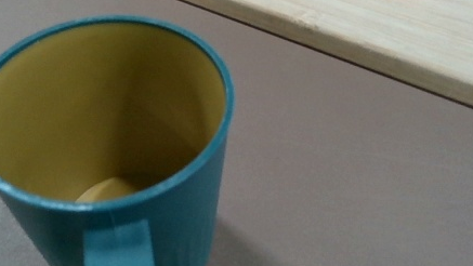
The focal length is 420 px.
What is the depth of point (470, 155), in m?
0.234
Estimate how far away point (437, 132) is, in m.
0.245
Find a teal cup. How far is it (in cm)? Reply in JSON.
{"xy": [95, 123], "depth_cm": 18.7}
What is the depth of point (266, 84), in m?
0.272
